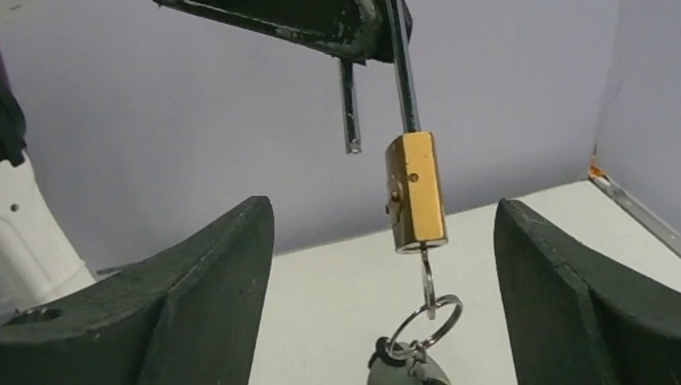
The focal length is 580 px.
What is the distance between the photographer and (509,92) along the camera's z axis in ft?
2.92

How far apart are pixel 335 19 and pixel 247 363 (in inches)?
3.44

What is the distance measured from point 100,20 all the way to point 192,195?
0.27 metres

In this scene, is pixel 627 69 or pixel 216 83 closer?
pixel 216 83

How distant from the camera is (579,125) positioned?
38.25 inches

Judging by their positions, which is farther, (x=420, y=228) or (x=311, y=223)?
(x=311, y=223)

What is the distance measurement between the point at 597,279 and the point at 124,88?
71.8cm

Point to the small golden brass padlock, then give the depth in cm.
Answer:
[416,189], 13.1 cm

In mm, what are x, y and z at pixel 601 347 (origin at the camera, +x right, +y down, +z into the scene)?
(35, 21, 77)

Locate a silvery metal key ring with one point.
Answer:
[429,320]

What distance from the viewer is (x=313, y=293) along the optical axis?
0.81 m

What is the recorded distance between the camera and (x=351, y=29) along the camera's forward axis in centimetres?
14.7

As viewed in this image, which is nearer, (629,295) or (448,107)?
(629,295)

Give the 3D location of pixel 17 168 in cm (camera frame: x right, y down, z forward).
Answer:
(-25.7, -2.0, 48.6)

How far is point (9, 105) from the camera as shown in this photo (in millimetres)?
481

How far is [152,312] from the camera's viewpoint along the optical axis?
3.24 inches

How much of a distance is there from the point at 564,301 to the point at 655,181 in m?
0.92

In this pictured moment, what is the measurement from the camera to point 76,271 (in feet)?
1.72

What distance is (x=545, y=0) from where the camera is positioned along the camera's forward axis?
2.680ft
